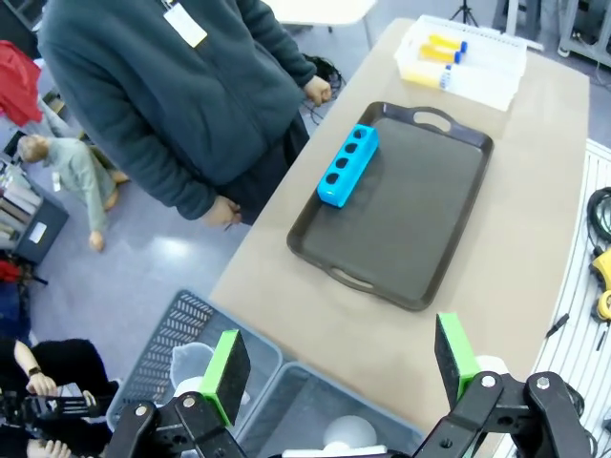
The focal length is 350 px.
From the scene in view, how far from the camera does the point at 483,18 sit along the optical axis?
2008 mm

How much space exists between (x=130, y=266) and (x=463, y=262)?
6.347ft

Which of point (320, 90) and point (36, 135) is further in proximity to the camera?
point (36, 135)

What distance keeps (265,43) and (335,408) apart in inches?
31.62

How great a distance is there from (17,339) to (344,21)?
117.92 inches

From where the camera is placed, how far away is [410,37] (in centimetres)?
73.4

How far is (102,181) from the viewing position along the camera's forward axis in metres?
1.999

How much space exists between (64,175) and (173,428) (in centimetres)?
225.1

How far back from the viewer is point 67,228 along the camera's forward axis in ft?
7.463

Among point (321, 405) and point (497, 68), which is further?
point (497, 68)

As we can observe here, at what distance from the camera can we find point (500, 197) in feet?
1.957

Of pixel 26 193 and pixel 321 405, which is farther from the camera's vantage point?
pixel 26 193

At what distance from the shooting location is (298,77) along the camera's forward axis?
85.5 centimetres

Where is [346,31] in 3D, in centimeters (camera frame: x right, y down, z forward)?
(28.5, -151.5, 226.5)

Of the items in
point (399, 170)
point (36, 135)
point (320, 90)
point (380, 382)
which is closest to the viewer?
point (380, 382)

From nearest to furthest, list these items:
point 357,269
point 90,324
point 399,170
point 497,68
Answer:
1. point 357,269
2. point 399,170
3. point 497,68
4. point 90,324

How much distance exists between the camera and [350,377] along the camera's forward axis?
0.544 metres

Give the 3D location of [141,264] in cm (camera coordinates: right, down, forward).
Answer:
(-99.3, 18.1, 191.2)

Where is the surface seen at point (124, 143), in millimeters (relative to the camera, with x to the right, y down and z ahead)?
(-352, -175, 588)

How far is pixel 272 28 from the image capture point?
0.738 metres

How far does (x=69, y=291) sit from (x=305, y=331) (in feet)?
7.249

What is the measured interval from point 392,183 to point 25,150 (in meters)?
2.010

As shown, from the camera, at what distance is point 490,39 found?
0.695 metres
